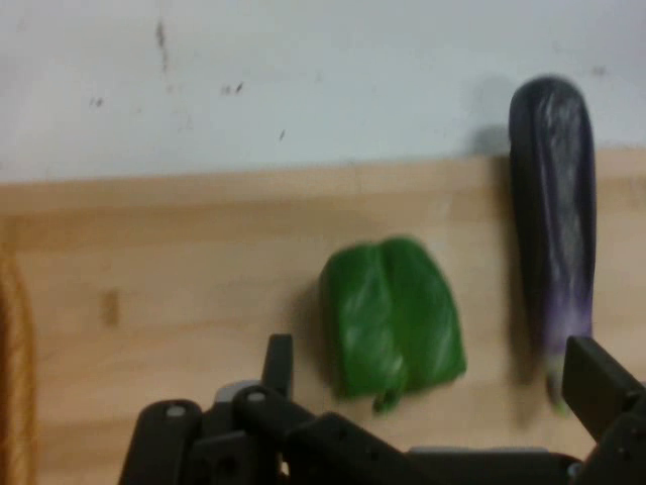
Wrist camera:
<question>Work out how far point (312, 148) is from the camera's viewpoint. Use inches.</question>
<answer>15.3 in, roughly.</answer>
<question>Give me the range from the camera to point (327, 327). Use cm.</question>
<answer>I'd estimate 30.2 cm.</answer>
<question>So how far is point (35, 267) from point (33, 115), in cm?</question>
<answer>10.5 cm</answer>
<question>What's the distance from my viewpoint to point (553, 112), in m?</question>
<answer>It's about 0.349 m away.</answer>
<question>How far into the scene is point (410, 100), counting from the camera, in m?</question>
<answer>Its depth is about 0.406 m.</answer>
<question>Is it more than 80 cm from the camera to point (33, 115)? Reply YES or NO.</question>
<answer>NO</answer>
